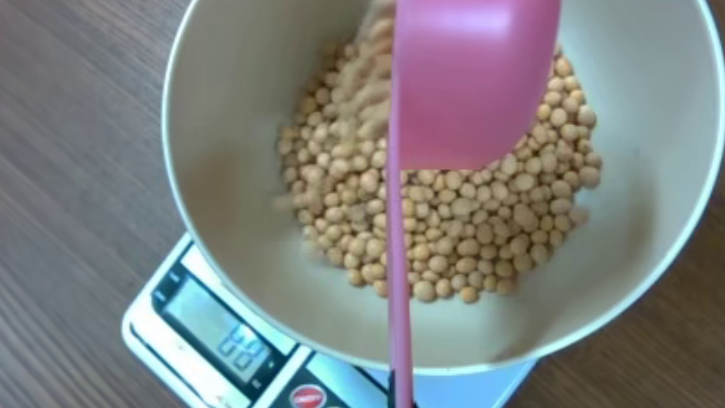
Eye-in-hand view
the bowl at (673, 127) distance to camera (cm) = 17.7
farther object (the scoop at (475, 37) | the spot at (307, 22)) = spot at (307, 22)
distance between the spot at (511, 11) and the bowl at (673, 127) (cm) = 10.1
